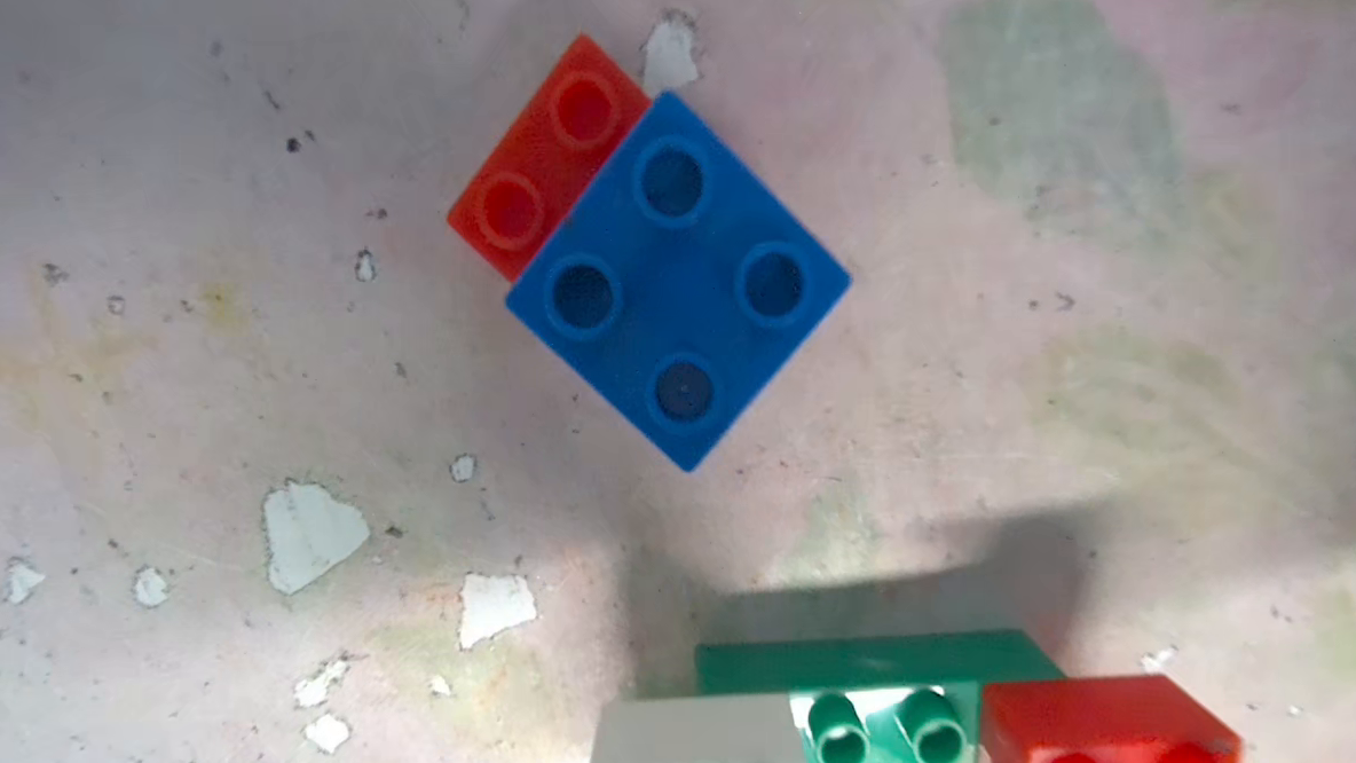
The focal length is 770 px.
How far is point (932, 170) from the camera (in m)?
0.128
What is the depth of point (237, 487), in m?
0.137
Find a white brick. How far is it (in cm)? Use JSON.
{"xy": [701, 760], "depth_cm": 11.1}
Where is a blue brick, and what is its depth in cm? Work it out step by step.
Position in the image: (678, 288)
Edges: (587, 380), (765, 187)
Size in the image = sqrt((765 - 587)^2 + (380 - 187)^2) = 263 px
Actual size: about 3.1 cm
Distance from the camera = focal length * actual size / size in the image = 770 * 3.1 / 263 = 9.1 cm
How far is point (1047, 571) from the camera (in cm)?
14.4
